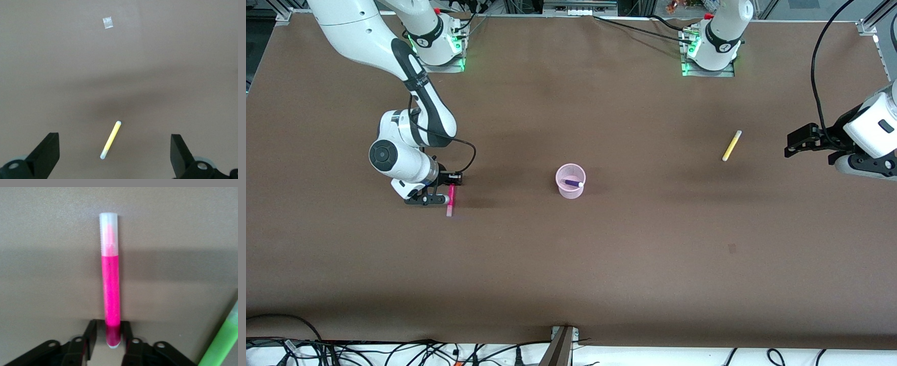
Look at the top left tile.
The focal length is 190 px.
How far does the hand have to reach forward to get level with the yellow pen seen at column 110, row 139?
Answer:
approx. 40.1 centimetres
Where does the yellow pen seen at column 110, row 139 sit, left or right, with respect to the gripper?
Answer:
left
